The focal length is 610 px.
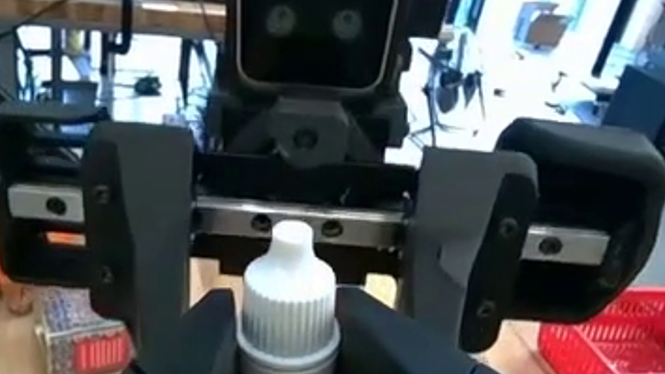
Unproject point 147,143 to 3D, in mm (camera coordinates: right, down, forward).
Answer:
(-46, -11, 148)

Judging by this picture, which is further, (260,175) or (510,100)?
(510,100)

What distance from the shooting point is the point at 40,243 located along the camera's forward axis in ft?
0.587

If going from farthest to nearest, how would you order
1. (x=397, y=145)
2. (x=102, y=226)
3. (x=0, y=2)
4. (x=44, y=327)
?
(x=0, y=2) → (x=44, y=327) → (x=397, y=145) → (x=102, y=226)

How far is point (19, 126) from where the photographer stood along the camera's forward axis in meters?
0.163

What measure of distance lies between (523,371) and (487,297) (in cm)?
41.4

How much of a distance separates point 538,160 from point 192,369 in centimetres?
12.4

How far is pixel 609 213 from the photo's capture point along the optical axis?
18.0cm

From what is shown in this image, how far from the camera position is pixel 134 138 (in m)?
0.148

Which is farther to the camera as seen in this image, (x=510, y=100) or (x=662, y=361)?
(x=510, y=100)

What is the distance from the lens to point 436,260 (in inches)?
5.76

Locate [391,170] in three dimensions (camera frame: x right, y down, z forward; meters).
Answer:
(0.016, -0.005, 0.175)

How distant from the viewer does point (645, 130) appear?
3.455m

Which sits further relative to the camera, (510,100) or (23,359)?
(510,100)

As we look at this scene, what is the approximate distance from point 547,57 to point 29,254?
15.796ft

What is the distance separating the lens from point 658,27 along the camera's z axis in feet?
12.773

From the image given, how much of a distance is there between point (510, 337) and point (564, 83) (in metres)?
4.187

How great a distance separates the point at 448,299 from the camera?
0.474ft

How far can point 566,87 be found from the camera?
4.390 m

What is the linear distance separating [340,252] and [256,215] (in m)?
0.028

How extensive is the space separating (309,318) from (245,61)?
0.101 meters

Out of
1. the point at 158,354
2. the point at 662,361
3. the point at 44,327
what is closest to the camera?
the point at 158,354

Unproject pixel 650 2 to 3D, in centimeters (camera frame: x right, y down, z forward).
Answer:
(186.5, -108.7, 400.0)
